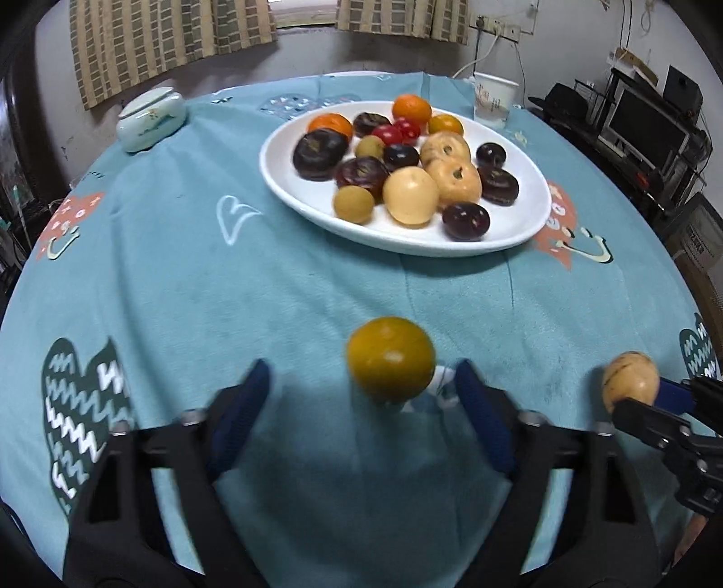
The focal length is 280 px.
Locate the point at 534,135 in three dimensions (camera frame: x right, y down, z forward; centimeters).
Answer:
(27.4, -23.9, 32.7)

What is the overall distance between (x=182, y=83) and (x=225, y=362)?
3.832 feet

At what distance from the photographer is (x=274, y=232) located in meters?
0.185

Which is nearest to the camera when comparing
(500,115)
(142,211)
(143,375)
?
(143,375)

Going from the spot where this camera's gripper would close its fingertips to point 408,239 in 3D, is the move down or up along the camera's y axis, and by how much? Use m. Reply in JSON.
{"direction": "up", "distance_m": 0.059}

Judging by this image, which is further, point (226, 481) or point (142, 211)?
point (142, 211)

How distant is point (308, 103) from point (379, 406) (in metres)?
0.431

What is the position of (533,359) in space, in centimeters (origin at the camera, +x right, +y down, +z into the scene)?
(10.1, 4.3, 13.7)

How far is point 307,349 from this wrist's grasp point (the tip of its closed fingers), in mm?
30

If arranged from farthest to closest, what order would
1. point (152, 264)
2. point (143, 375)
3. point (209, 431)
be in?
point (152, 264) > point (143, 375) > point (209, 431)

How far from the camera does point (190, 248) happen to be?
0.179 meters

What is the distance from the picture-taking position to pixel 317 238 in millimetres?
183

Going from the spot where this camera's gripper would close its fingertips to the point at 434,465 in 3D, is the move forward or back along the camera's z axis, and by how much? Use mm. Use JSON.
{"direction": "back", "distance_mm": 23}

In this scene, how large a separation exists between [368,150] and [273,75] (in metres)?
0.939

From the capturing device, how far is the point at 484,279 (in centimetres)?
16.6

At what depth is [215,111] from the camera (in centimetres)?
34.9

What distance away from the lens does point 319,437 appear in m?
0.115

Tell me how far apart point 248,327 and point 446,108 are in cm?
43.9

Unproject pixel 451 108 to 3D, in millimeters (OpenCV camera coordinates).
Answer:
(150, -297, 376)

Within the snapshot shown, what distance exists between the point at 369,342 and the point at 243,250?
11.6 centimetres

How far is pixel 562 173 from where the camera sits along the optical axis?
266 millimetres

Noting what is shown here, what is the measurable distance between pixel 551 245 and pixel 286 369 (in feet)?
0.722

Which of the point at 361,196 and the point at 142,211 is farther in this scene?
the point at 142,211

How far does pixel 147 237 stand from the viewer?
0.608ft

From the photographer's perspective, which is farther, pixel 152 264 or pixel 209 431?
pixel 152 264

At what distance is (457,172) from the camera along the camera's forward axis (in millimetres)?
184

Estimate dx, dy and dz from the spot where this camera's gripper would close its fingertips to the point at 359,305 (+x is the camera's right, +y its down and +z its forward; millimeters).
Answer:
(-1, -25, 25)
